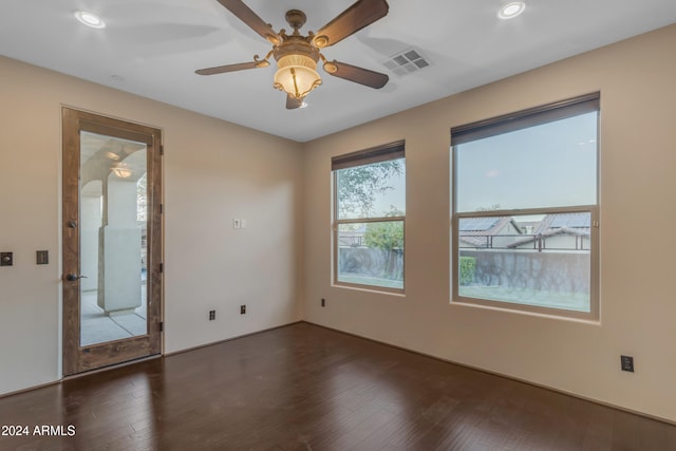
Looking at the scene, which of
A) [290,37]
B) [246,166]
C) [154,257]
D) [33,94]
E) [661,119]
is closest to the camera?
[290,37]

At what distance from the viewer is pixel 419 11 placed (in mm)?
2055

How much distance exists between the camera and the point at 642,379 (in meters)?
2.27

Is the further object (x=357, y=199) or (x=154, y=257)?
(x=357, y=199)

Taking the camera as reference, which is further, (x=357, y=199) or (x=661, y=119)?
(x=357, y=199)

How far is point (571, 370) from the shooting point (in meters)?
2.56

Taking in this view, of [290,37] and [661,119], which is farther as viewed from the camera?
[661,119]

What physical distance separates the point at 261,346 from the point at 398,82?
10.8 ft

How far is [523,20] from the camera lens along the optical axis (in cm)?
215

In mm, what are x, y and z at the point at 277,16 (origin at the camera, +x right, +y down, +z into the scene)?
(-408, -1406, 2094)

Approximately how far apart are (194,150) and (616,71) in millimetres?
4101

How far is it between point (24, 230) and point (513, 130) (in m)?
4.45

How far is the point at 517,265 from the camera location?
117 inches

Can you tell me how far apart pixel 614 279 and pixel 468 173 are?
1.51 meters

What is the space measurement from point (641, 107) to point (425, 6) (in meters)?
1.81

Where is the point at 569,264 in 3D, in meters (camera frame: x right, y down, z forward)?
(2.00, 0.34, 2.68)

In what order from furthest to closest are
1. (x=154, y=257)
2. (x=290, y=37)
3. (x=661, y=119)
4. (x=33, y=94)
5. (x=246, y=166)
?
(x=246, y=166) → (x=154, y=257) → (x=33, y=94) → (x=661, y=119) → (x=290, y=37)

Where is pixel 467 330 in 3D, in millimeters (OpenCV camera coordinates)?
(1306, 1055, 3143)

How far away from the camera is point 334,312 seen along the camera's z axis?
4.45 metres

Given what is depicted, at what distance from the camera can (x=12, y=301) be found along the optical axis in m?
2.59

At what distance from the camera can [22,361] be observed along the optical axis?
262 cm

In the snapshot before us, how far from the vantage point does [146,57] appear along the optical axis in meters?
2.59

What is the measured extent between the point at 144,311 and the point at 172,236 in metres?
0.85
